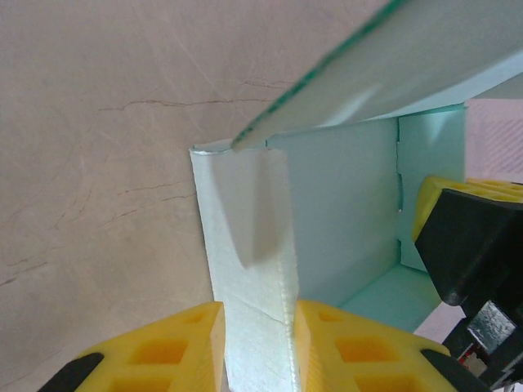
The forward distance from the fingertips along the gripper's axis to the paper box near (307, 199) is 3 in.
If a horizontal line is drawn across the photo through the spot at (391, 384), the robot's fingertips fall above it.
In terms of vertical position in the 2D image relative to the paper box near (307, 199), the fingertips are further down.
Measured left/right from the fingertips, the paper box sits 1 in right.
